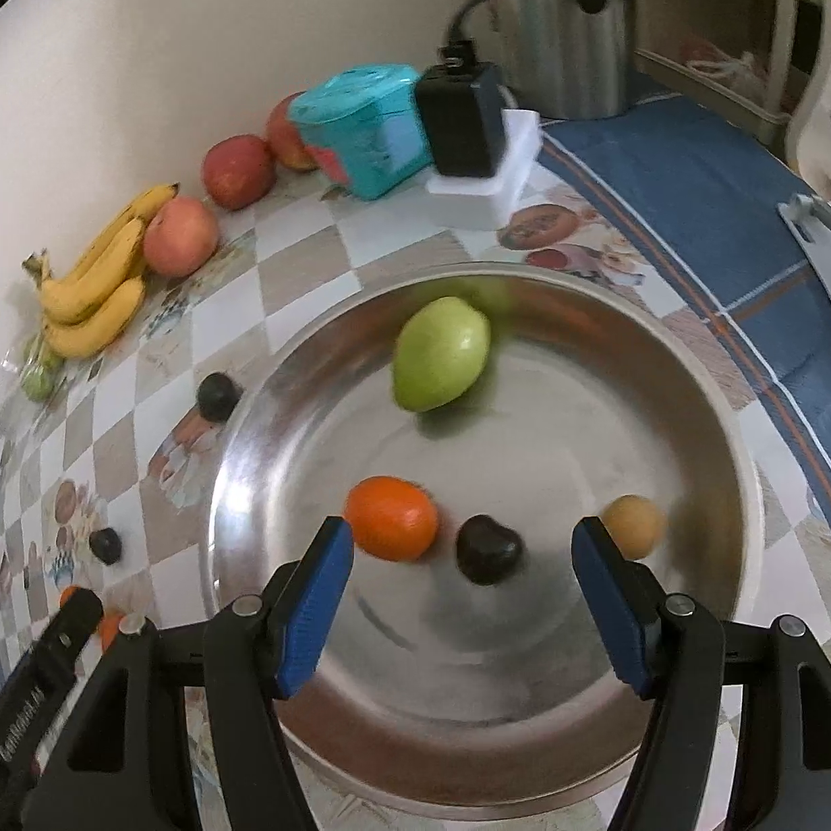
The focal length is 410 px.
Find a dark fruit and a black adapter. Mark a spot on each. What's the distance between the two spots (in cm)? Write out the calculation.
Dark fruit: at (489, 549), depth: about 14.8 cm
Black adapter: at (459, 92), depth: about 16.0 cm
Offset across the image: about 21.1 cm
Depth offset = 16.0 - 14.8 = 1.2 cm
Total distance = sqrt(offset across the image^2 + depth offset^2) = sqrt(21.1^2 + 1.2^2) = 21.1 cm
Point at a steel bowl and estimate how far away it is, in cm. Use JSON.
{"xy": [452, 698], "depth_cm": 14.5}
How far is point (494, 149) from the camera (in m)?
0.198
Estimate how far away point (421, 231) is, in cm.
24.7
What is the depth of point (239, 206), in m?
0.309
